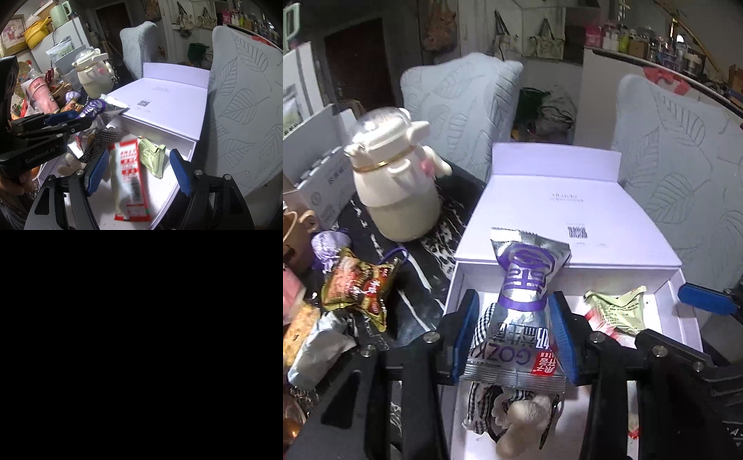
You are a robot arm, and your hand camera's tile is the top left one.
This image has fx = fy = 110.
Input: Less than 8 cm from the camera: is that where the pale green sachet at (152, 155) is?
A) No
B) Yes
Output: A) No
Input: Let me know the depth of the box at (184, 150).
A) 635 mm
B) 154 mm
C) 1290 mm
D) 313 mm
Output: B) 154 mm
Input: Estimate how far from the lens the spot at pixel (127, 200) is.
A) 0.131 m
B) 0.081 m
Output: A) 0.131 m
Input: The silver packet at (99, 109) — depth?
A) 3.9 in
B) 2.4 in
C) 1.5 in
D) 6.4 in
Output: D) 6.4 in
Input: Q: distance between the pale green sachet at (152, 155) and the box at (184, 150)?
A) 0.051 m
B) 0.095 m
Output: A) 0.051 m
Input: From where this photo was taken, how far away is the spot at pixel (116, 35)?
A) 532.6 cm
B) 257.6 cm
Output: B) 257.6 cm
